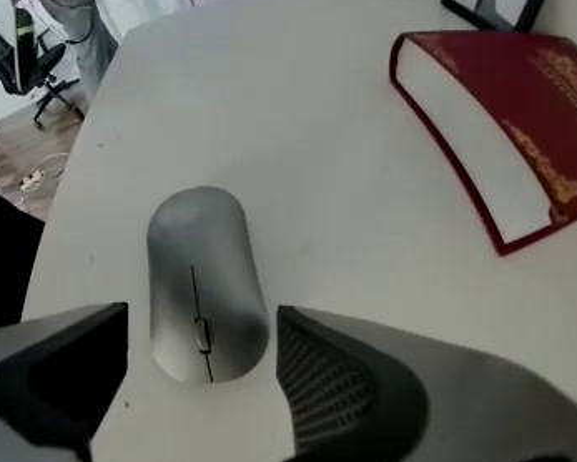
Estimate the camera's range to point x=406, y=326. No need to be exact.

0.13m

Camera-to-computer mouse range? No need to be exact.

0.12m

